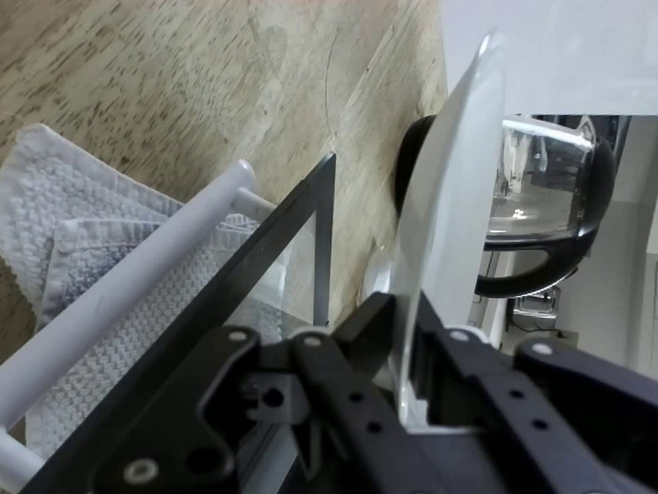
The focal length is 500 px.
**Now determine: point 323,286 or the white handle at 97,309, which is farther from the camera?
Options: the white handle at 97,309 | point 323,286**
point 323,286

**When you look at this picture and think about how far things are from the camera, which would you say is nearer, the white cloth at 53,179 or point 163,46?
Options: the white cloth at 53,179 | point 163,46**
the white cloth at 53,179

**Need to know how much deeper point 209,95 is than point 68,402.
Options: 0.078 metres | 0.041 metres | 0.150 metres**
0.078 metres

